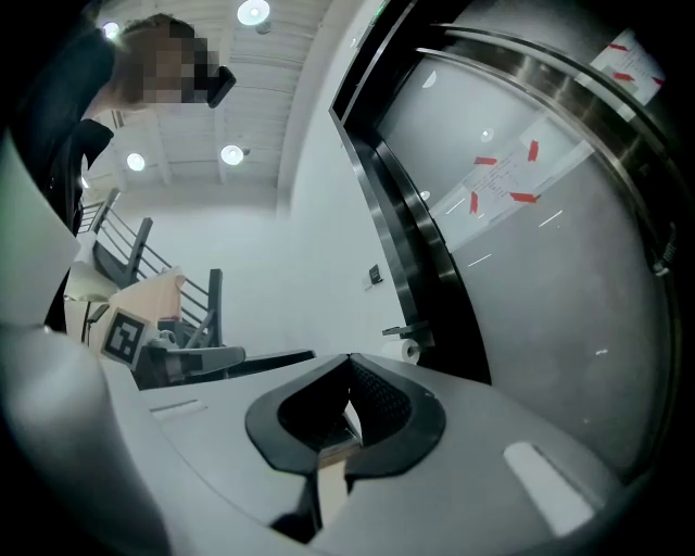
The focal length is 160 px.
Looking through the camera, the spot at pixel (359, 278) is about 103.1 cm away.
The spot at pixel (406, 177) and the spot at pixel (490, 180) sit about 47.5 cm from each other.
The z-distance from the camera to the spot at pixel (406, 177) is 84.2 cm.
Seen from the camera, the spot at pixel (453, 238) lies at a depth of 64.6 cm.
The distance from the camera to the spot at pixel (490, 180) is 46.4 cm.
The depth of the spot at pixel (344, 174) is 119.1 cm.
